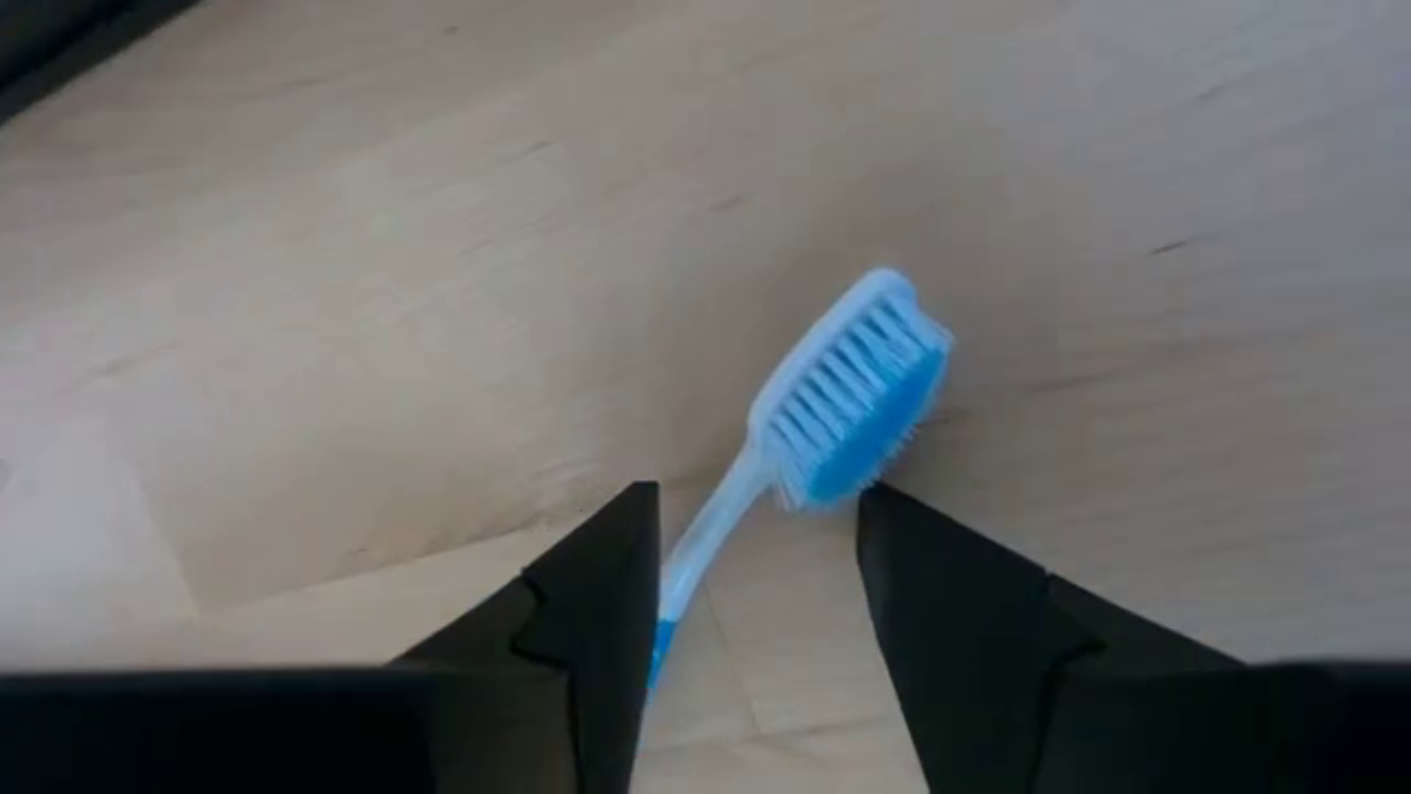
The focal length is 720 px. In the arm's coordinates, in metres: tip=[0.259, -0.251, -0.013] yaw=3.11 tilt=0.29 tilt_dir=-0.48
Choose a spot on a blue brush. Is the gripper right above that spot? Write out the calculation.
Blue brush: at (841, 406)
Where the gripper would land: (771, 512)
Offset right in the image ≈ 0.010 m
Offset up in the image ≈ 0.019 m
Image right, in the arm's axes = (cos(yaw), sin(yaw)) = (cos(3.11), sin(3.11)) = (-1.000, 0.032)
Image up, in the arm's axes = (-sin(yaw), cos(yaw)) = (-0.032, -1.000)
Move = offset right × image right + offset up × image up = 0.010 × (-1.000, 0.032) + 0.019 × (-0.032, -1.000) = (-0.011, -0.019) m
Target = tip + move = (0.259, -0.251) + (-0.011, -0.019) = (0.248, -0.270) m
Distance to move = √((-0.011)² + (-0.019)²) = 0.022 m
Lined up (within 0.02 m)? 0.022 ≥ 0.02, so no
